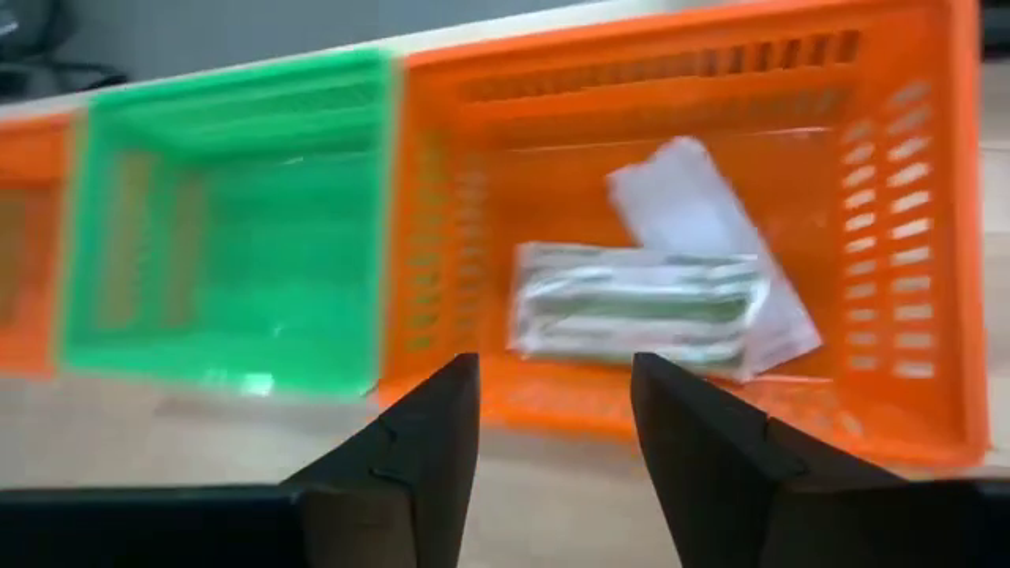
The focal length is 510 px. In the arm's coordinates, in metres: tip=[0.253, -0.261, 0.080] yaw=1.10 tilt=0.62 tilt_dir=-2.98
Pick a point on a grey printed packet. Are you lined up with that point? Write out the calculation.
Grey printed packet: pixel (608, 302)
Spot straight below the gripper: (633, 362)
Error right in the image ~ -0.006 m
Error up in the image ~ 0.021 m
Image right, in the arm's axes = (cos(yaw), sin(yaw)) = (cos(1.10), sin(1.10)) = (0.454, 0.891)
Image up, in the arm's axes = (-sin(yaw), cos(yaw)) = (-0.891, 0.454)
Move = error right * image right + error up * image up = -0.006 * (0.454, 0.891) + 0.021 * (-0.891, 0.454) = (-0.021, 0.004) m
Target = tip + move = (0.253, -0.261) + (-0.021, 0.004) = (0.232, -0.257) m
Length of the move = sqrt((-0.021)**2 + 0.004**2) = 0.021 m
Lined up (within 0.02 m)? 0.021 >= 0.02, so no
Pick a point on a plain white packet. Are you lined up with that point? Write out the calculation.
Plain white packet: pixel (674, 199)
Spot straight below the gripper: (633, 362)
Error right in the image ~ 0.017 m
Error up in the image ~ 0.056 m
Image right, in the arm's axes = (cos(yaw), sin(yaw)) = (cos(1.10), sin(1.10)) = (0.454, 0.891)
Image up, in the arm's axes = (-sin(yaw), cos(yaw)) = (-0.891, 0.454)
Move = error right * image right + error up * image up = 0.017 * (0.454, 0.891) + 0.056 * (-0.891, 0.454) = (-0.042, 0.041) m
Target = tip + move = (0.253, -0.261) + (-0.042, 0.041) = (0.211, -0.220) m
Length of the move = sqrt((-0.042)**2 + 0.041**2) = 0.059 m
Lined up (within 0.02 m)? 0.059 >= 0.02, so no
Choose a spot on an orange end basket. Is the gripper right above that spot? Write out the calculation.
Orange end basket: pixel (33, 139)
Spot straight below the gripper: (633, 362)
Error right in the image ~ -0.268 m
Error up in the image ~ 0.104 m
Image right, in the arm's axes = (cos(yaw), sin(yaw)) = (cos(1.10), sin(1.10)) = (0.454, 0.891)
Image up, in the arm's axes = (-sin(yaw), cos(yaw)) = (-0.891, 0.454)
Move = error right * image right + error up * image up = -0.268 * (0.454, 0.891) + 0.104 * (-0.891, 0.454) = (-0.214, -0.192) m
Target = tip + move = (0.253, -0.261) + (-0.214, -0.192) = (0.039, -0.453) m
Length of the move = sqrt((-0.214)**2 + (-0.192)**2) = 0.288 m
Lined up (within 0.02 m)? 0.288 >= 0.02, so no
